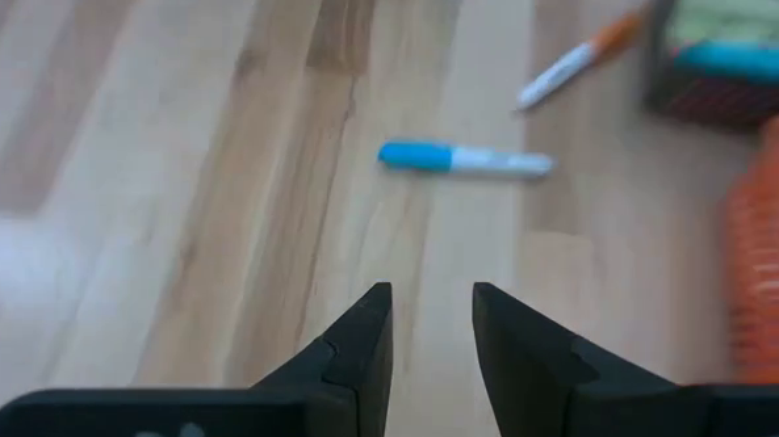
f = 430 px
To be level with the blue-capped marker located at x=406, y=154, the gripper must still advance 12 cm.
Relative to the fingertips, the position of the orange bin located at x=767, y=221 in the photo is higher.
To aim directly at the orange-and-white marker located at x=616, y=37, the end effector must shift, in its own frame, up.
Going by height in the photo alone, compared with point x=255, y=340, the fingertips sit higher.
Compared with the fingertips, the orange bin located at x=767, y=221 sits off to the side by 14 cm right.
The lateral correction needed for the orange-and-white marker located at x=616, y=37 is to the right.
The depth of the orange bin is 17 cm.
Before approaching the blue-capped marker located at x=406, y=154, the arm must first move 0 cm left and 1 cm up.
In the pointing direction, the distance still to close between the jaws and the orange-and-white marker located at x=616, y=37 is 16 cm.
